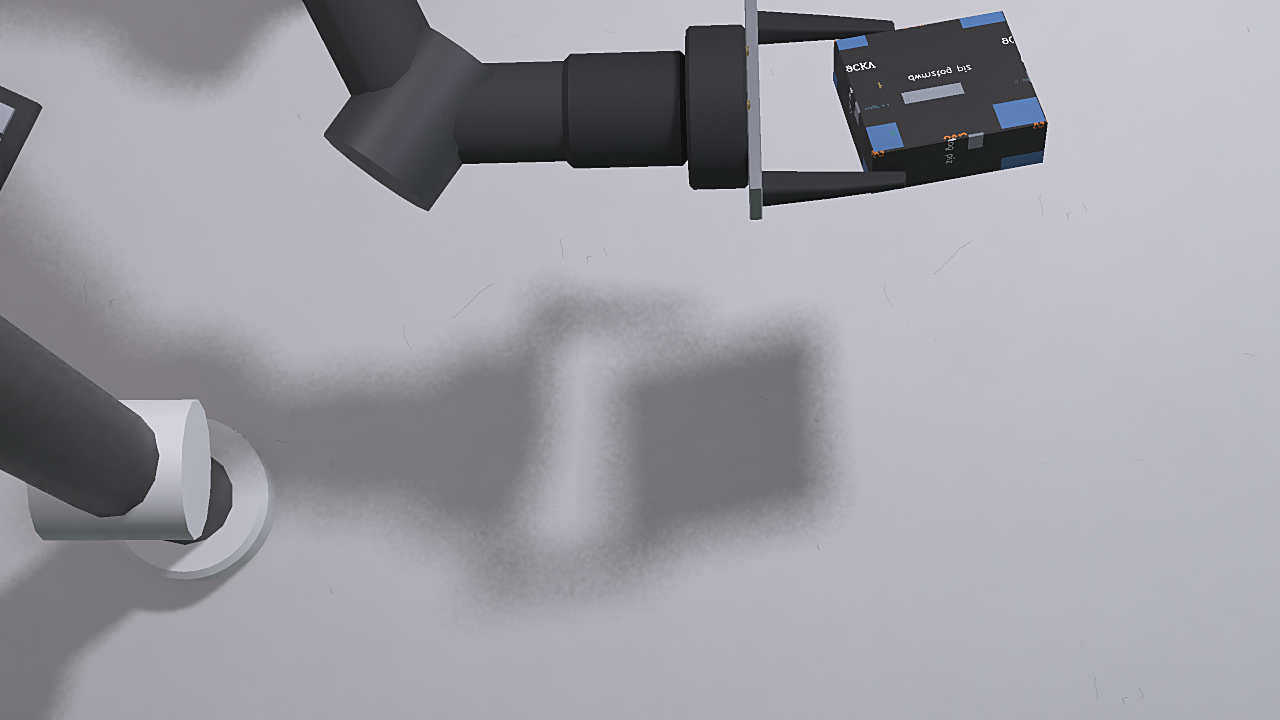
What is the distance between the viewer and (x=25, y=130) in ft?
4.651

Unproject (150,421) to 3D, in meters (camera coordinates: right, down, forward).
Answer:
(-0.239, 0.030, 1.185)

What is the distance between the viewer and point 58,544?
4.567 ft

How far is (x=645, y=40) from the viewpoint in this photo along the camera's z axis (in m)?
1.425

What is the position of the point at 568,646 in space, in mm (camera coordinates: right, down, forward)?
(-41, 162, 1375)

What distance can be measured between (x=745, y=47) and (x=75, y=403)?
34.1cm

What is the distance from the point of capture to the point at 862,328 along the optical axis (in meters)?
1.397

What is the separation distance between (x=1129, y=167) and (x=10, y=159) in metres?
0.651

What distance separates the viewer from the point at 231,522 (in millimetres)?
1356

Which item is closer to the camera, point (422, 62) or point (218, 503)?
point (422, 62)

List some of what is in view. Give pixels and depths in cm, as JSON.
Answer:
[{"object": "box", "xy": [940, 100], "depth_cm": 111.6}]

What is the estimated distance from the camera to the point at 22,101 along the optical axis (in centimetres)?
141.6

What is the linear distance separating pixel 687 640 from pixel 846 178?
1.206ft

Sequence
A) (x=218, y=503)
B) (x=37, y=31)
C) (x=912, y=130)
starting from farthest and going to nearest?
(x=37, y=31), (x=218, y=503), (x=912, y=130)

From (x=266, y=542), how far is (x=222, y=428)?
73 millimetres

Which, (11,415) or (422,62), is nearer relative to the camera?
(11,415)

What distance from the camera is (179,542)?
133.7 centimetres

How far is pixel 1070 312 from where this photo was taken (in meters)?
1.394
